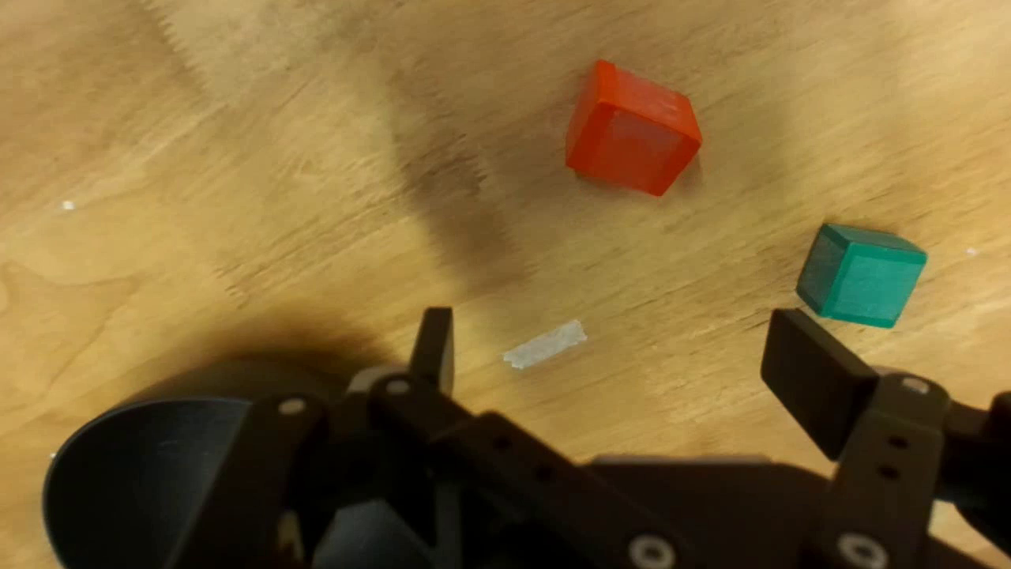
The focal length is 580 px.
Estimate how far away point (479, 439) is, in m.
0.091
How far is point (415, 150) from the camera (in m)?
0.241
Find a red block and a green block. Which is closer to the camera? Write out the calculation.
Red block: at (631, 130), depth: about 19.8 cm
Green block: at (868, 276), depth: about 23.1 cm
Compare the depths: 19.8 < 23.1
Closer to the camera: red block
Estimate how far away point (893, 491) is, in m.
0.080
